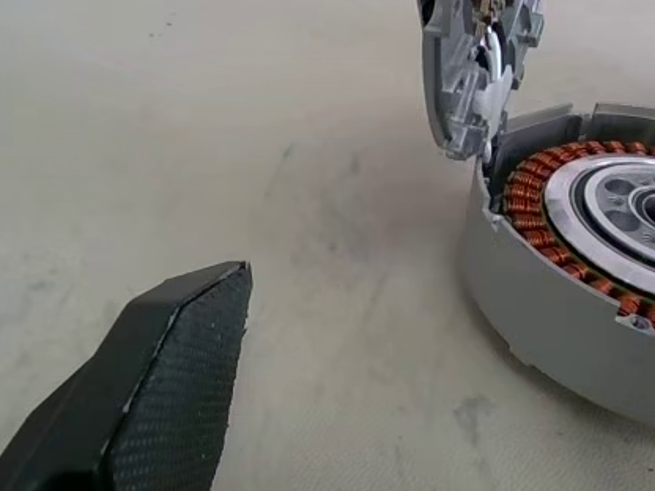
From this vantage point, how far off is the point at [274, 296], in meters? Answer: roughly 0.148 meters
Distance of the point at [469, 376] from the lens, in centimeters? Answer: roughly 13.0 centimeters
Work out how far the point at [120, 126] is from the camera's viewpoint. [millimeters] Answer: roughly 207 millimeters
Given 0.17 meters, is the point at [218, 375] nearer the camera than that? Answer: yes
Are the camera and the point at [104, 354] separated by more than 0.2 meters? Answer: no
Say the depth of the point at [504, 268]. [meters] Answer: roughly 0.122 meters
